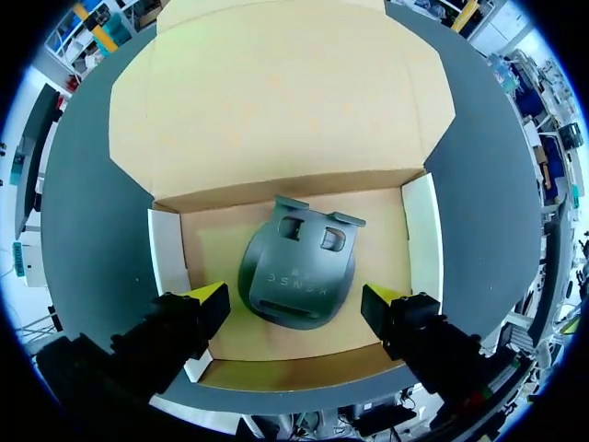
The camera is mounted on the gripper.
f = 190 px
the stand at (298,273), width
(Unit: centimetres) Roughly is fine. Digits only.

8

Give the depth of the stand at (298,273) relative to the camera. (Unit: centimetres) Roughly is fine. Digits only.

12

